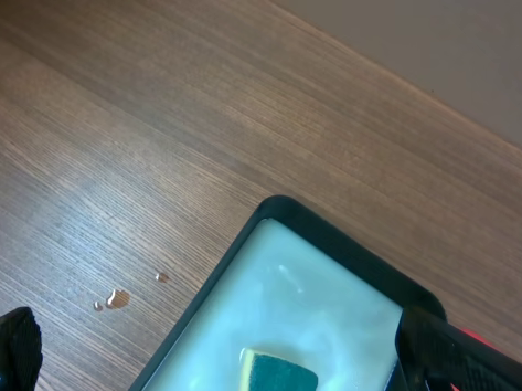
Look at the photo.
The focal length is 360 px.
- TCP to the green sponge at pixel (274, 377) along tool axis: 4.4 in
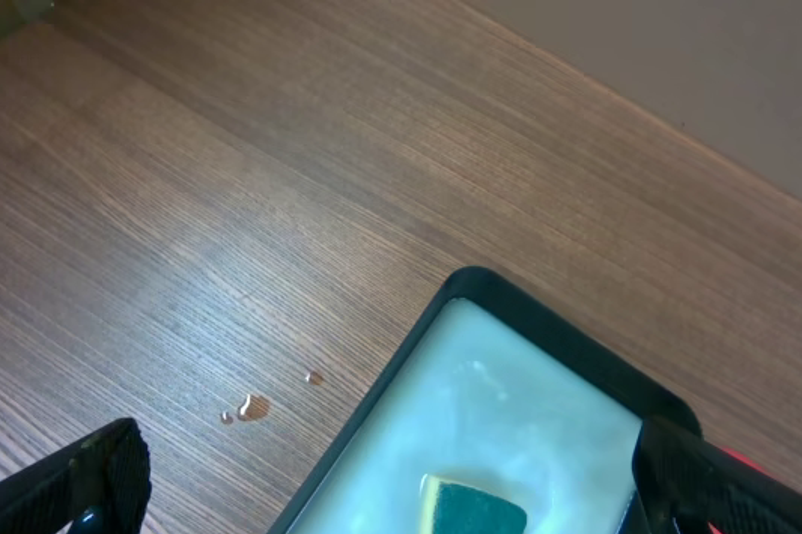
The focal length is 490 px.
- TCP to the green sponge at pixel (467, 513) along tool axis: 4.4 in
